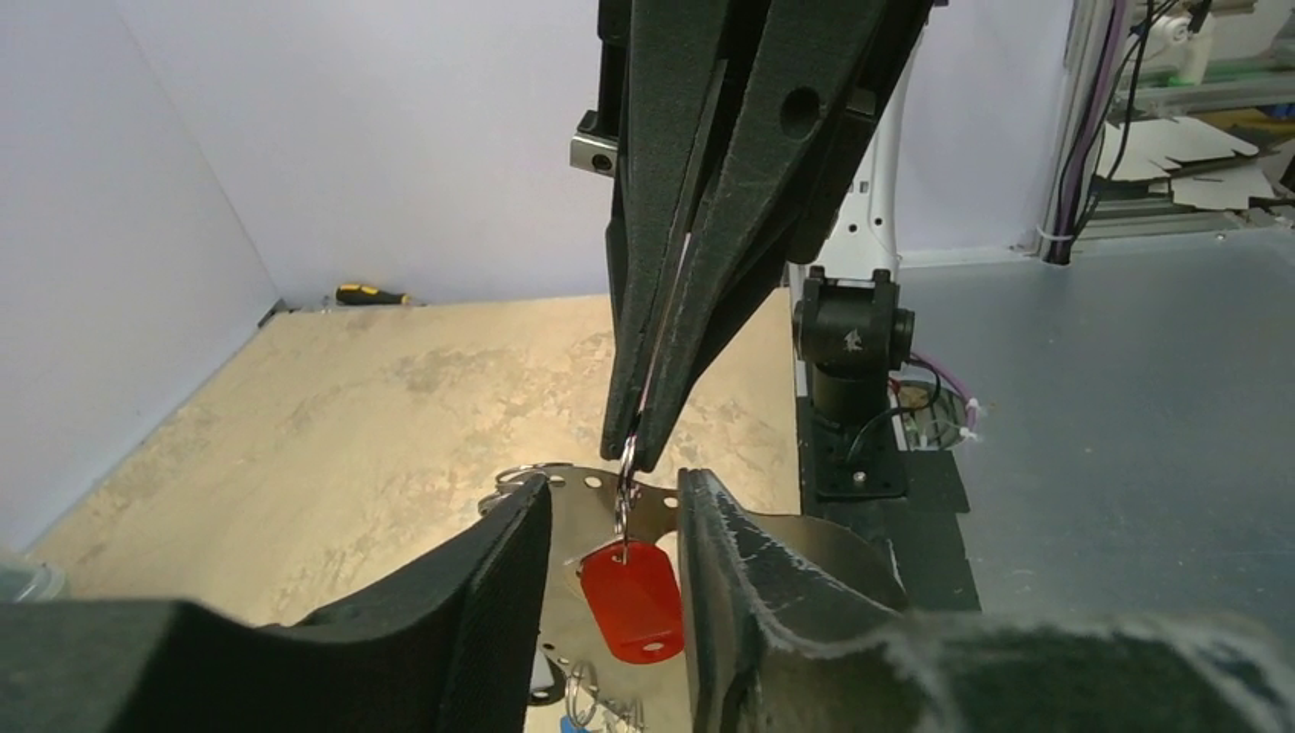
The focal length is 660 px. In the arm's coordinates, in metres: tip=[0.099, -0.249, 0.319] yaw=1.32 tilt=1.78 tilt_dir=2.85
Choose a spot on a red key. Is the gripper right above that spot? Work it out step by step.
Red key: at (631, 588)
Going straight down, the gripper lands at: (632, 517)
Offset right in the image: about -0.002 m
Offset up in the image: about -0.008 m
Image right, in the arm's axes = (cos(yaw), sin(yaw)) = (cos(1.32), sin(1.32)) = (0.248, 0.969)
Image up, in the arm's axes = (-sin(yaw), cos(yaw)) = (-0.969, 0.248)
Move = offset right * image right + offset up * image up = -0.002 * (0.248, 0.969) + (-0.008) * (-0.969, 0.248) = (0.007, -0.004) m
New position = tip + move = (0.099, -0.249) + (0.007, -0.004) = (0.106, -0.253) m
Length of the move = sqrt(0.007^2 + (-0.004)^2) = 0.008 m
Lined up (within 0.02 m)? 0.008 < 0.02, so yes
